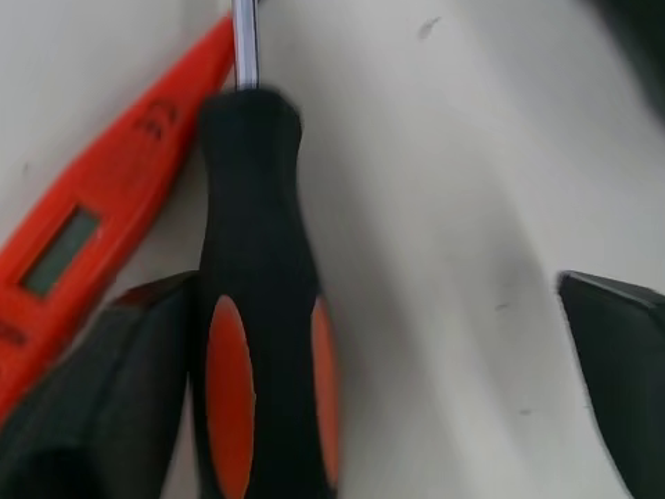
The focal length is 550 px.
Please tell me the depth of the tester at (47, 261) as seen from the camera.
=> Roughly 0.094 meters from the viewpoint.
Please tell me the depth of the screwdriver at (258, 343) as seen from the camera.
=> Roughly 0.087 meters from the viewpoint.
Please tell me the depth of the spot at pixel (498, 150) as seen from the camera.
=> Roughly 0.120 meters from the viewpoint.
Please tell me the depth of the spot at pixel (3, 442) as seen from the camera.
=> Roughly 0.058 meters from the viewpoint.
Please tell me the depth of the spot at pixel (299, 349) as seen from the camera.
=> Roughly 0.090 meters from the viewpoint.
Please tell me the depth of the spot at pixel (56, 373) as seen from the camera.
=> Roughly 0.064 meters from the viewpoint.
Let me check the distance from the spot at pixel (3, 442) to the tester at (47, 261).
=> It comes to 0.043 meters.
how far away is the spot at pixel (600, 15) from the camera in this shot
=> 0.130 meters from the camera.
